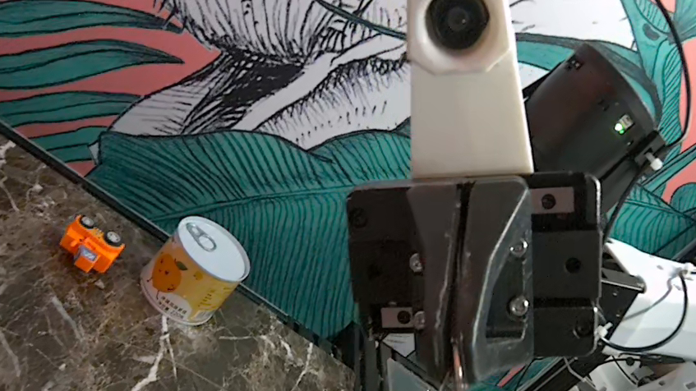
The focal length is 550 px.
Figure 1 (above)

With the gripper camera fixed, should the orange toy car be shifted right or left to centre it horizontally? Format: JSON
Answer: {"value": "right"}
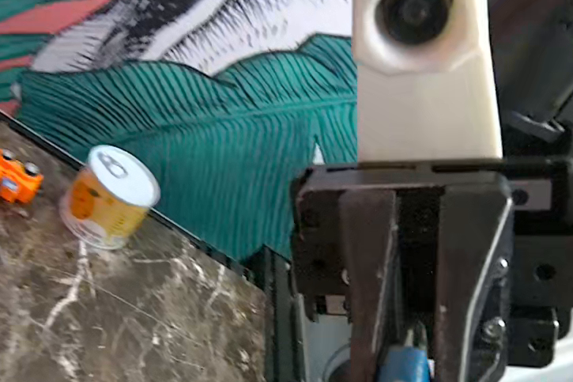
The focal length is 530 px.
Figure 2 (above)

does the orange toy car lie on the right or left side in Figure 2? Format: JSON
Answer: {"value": "left"}
